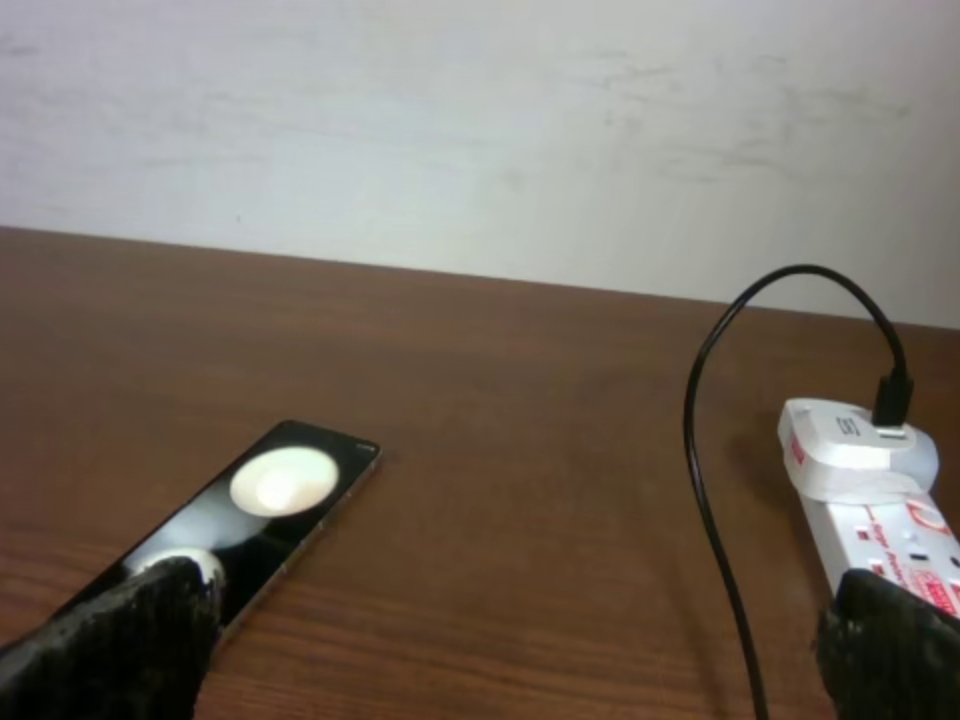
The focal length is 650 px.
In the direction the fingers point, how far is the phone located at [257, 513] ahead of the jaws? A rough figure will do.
8 in
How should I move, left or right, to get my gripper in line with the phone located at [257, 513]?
left
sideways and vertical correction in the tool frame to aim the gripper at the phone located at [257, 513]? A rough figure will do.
left by 5 in, down by 5 in
